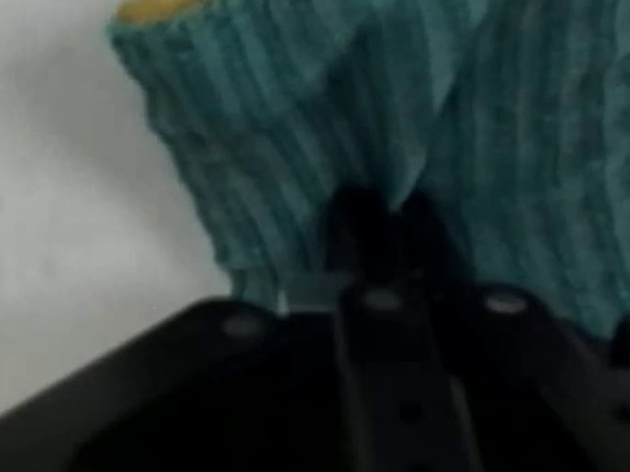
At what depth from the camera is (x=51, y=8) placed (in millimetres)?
161

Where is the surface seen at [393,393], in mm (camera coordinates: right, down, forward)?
(8, 16, 104)

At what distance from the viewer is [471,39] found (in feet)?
0.477

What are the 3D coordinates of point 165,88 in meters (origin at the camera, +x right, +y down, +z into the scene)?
(-0.022, -0.022, 0.148)

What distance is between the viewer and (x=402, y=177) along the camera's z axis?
0.153 m

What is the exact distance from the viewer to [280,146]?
5.99 inches

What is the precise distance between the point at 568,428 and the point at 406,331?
0.084ft

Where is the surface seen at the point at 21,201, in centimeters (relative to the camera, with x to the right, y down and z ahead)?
(-5.2, -0.6, 17.3)

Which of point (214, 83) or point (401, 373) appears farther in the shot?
point (214, 83)

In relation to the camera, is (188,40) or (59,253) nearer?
(188,40)

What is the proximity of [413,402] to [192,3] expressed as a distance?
6.9cm

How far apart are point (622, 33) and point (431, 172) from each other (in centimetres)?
3.4

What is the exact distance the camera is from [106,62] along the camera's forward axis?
16.6cm

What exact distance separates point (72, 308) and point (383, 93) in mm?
73

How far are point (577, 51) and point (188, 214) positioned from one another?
2.76 inches

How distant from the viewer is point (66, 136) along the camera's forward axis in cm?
17.0

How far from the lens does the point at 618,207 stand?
0.533ft

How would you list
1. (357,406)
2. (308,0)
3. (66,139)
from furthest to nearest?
(66,139), (308,0), (357,406)

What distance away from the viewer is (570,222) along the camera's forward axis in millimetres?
162

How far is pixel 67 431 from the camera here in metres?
0.100

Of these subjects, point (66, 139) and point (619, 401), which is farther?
point (66, 139)

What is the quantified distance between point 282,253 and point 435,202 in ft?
0.084

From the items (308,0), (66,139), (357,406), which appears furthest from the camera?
(66,139)
